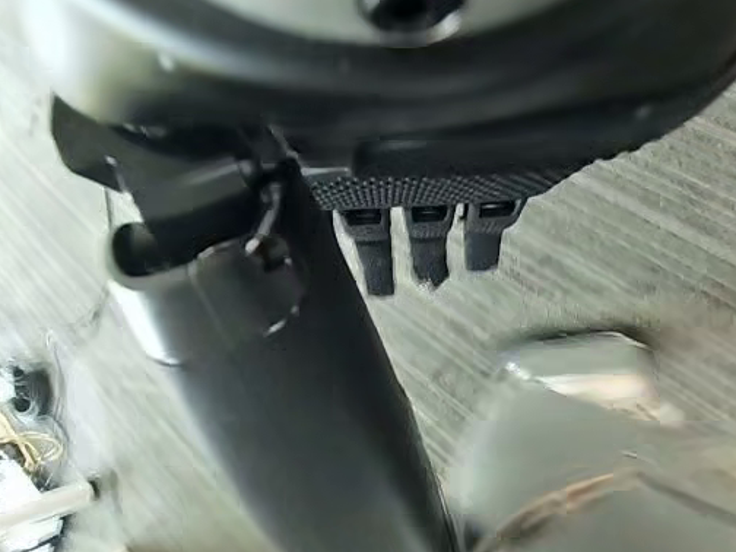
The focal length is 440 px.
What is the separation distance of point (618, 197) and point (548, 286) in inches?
5.55

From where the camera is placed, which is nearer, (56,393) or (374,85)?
(374,85)

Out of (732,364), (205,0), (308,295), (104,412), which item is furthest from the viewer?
(104,412)

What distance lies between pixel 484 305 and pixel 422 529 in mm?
592

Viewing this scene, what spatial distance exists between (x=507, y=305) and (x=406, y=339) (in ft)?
0.578

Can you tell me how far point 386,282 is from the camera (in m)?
0.158

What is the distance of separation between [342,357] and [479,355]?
2.052 feet

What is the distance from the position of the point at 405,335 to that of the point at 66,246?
94.0cm

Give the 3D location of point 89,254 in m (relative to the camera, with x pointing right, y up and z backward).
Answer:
(-0.674, 0.048, -1.106)

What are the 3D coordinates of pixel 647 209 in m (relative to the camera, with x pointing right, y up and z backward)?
(0.352, 0.083, -0.564)

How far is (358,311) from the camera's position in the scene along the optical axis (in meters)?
0.078

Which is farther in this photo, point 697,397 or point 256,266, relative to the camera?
point 697,397

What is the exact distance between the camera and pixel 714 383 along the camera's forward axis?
521mm

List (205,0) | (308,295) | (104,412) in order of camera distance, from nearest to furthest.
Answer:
(205,0) → (308,295) → (104,412)

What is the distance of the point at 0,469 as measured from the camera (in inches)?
46.33

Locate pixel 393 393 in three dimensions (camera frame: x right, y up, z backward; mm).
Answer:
(5, -24, -88)

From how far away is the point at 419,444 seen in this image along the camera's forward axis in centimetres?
9.7

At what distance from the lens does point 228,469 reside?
0.247ft

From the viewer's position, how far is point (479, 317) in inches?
26.31

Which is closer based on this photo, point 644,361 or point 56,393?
point 644,361

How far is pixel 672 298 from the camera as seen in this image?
1.792 ft

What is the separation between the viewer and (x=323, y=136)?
0.058 m

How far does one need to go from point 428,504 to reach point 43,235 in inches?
56.09
